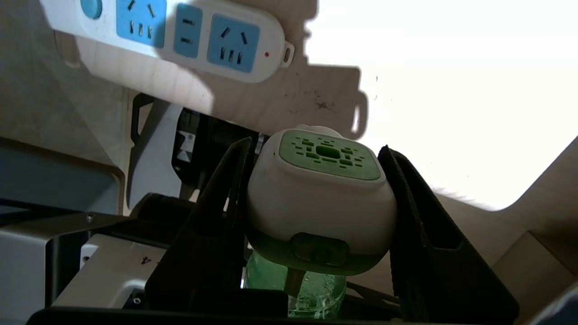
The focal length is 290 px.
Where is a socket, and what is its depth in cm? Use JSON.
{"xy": [141, 14], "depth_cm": 20.3}
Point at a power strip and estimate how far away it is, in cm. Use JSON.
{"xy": [217, 36], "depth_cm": 20.7}
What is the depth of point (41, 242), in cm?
31.9
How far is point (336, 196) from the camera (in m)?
0.083
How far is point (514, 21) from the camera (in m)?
0.228
